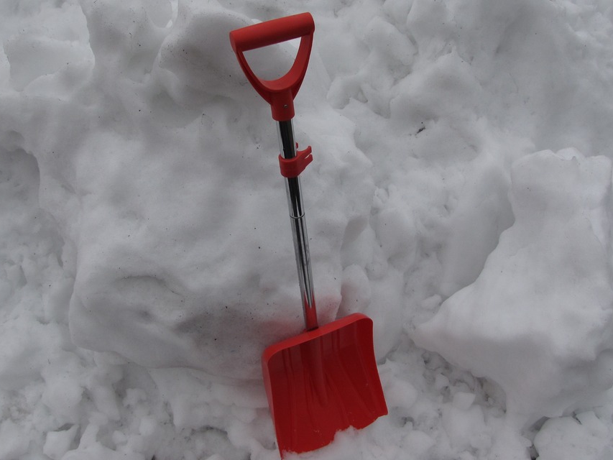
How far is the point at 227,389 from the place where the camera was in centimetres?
143

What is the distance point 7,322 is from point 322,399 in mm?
910

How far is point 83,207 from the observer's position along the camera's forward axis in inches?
52.2

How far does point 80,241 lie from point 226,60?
22.7 inches

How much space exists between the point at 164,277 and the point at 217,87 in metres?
0.48

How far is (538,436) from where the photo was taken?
144 centimetres

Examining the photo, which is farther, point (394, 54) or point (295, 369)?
point (394, 54)

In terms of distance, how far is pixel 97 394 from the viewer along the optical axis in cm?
141

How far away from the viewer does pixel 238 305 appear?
1.30m

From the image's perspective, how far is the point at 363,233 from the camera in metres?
1.50

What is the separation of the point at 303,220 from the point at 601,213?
80 centimetres

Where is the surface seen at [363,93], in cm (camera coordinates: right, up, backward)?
(18, 44, -171)

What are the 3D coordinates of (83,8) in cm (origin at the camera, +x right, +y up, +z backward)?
(-55, 54, -128)

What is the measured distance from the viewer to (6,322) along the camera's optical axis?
1472mm

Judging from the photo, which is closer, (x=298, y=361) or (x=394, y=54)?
(x=298, y=361)

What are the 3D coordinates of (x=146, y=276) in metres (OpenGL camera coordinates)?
(-0.39, -0.11, -1.29)

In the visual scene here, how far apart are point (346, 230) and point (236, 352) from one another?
1.42 feet

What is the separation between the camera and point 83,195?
1339 mm

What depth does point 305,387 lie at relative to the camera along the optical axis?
141cm

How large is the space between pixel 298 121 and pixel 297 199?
1.12 feet

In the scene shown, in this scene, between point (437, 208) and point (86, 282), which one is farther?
point (437, 208)
